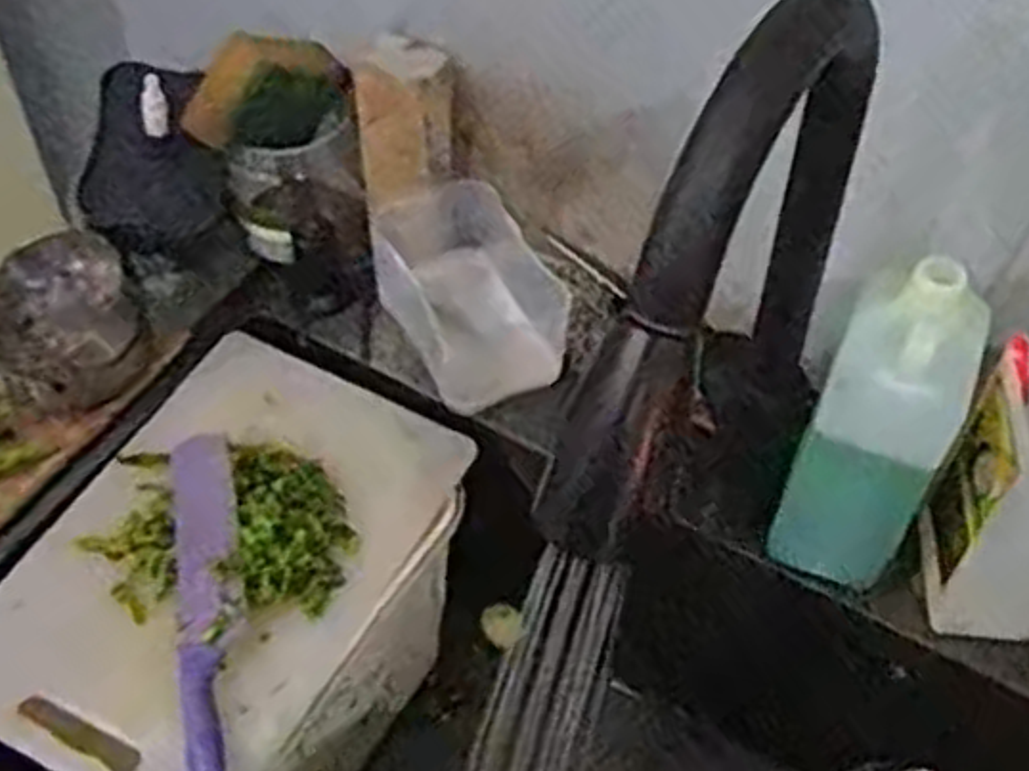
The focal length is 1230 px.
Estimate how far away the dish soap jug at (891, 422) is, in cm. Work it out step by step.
Opposite edges: (953, 258), (824, 578)
Physical span ≈ 19.3 cm
Span in the image = √((953 − 824)² + (578 − 258)²) = 345 px
Depth = focal length × physical span / span in the image = 1230 × 19.3 / 345 = 68.8 cm
